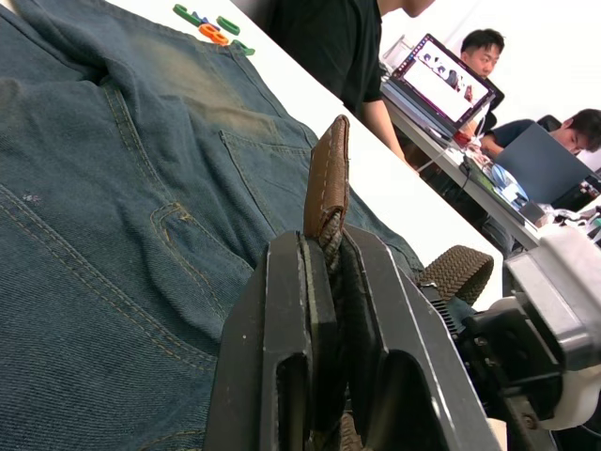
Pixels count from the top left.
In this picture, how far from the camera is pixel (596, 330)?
12.3 centimeters.

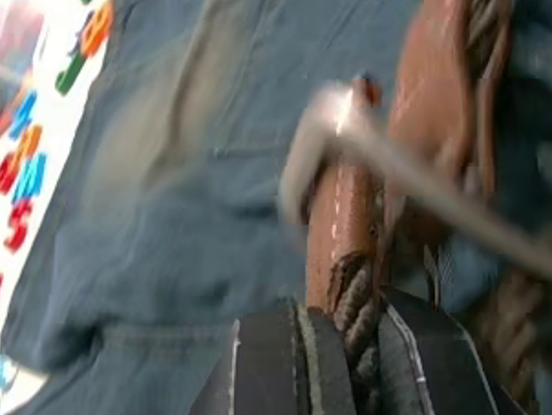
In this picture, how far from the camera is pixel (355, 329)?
8.4 centimeters.

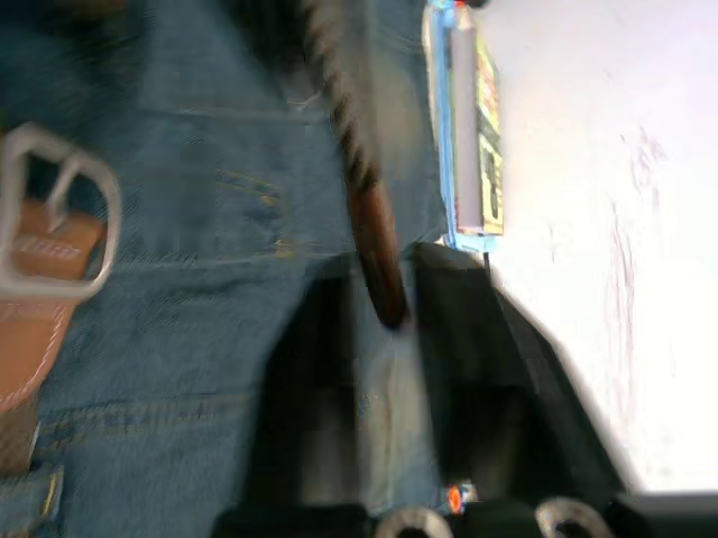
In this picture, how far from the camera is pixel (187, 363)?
18.6 centimeters.

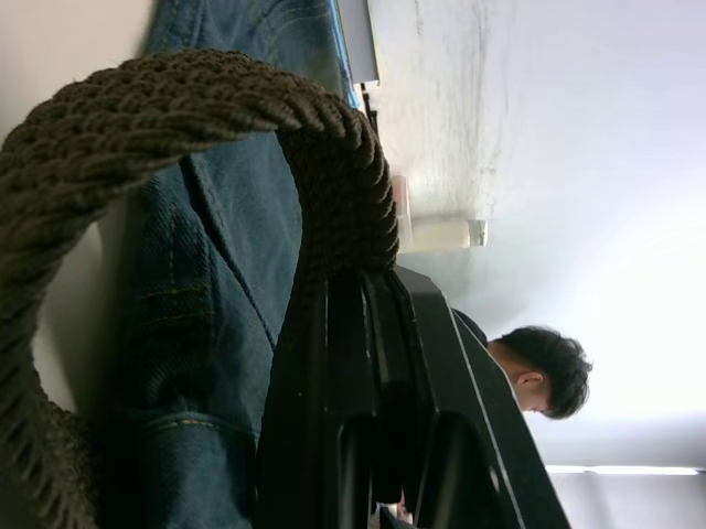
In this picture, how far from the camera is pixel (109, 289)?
11.8 centimeters.

